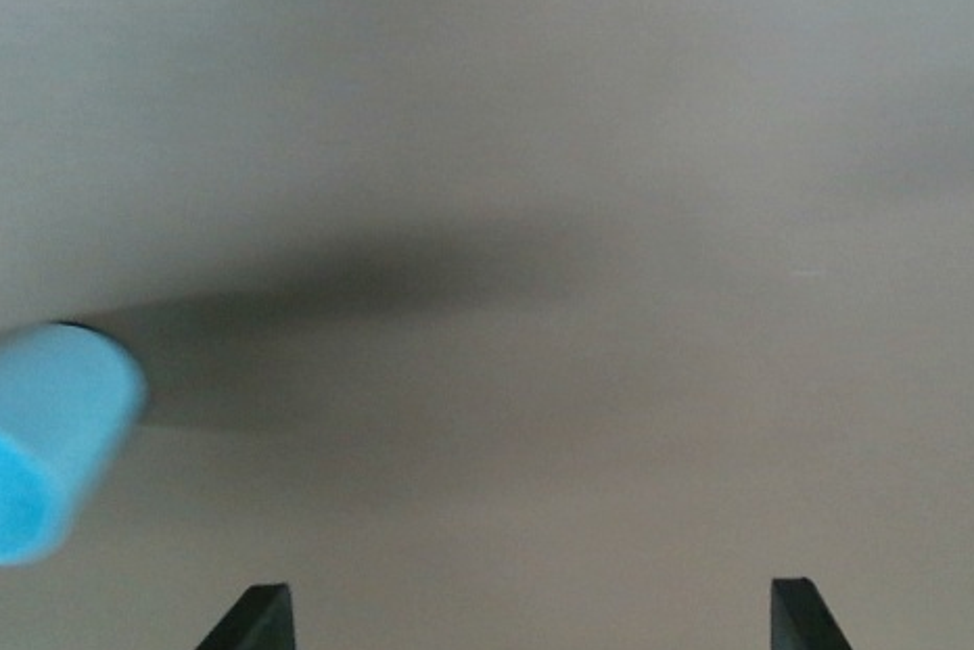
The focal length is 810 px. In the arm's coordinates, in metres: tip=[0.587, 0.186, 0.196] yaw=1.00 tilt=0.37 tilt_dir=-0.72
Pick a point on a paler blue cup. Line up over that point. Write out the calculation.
Paler blue cup: at (21, 433)
Spot straight below the gripper: (586, 218)
Gap right in the picture ≈ -0.204 m
Gap up in the picture ≈ -0.052 m
Picture right, in the arm's axes = (cos(yaw), sin(yaw)) = (cos(1.00), sin(1.00)) = (0.540, 0.841)
Picture up, in the arm's axes = (-sin(yaw), cos(yaw)) = (-0.841, 0.540)
Move = gap right × picture right + gap up × picture up = -0.204 × (0.540, 0.841) + (-0.052) × (-0.841, 0.540) = (-0.066, -0.200) m
Goal = tip + move = (0.587, 0.186) + (-0.066, -0.200) = (0.521, -0.014) m
Distance to move = √((-0.066)² + (-0.200)²) = 0.211 m
Lined up to begin with (within 0.02 m)? 0.211 ≥ 0.02, so no
